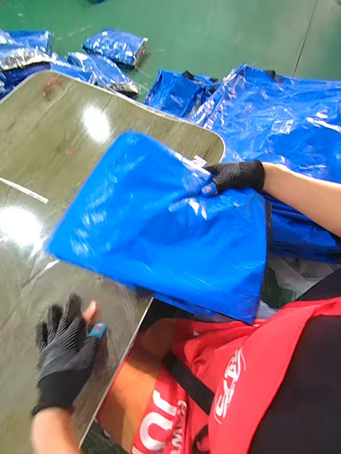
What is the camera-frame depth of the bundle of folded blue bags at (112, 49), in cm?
131.6
